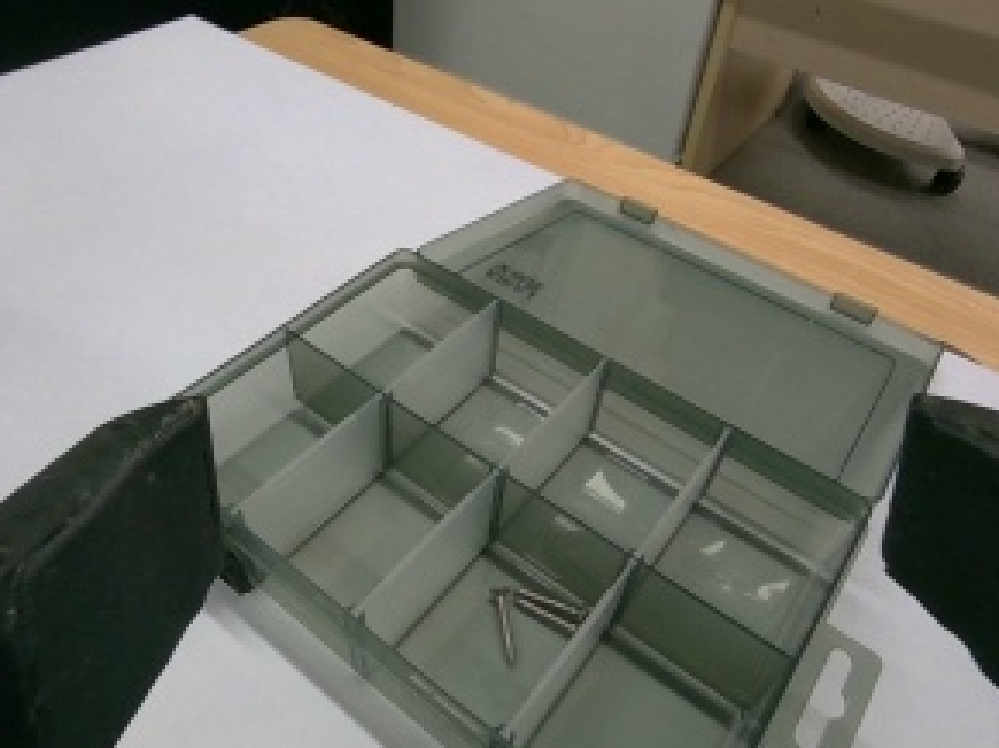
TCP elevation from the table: 14 cm
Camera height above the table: 22 cm
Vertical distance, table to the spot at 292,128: 0 cm
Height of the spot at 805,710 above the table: 3 cm
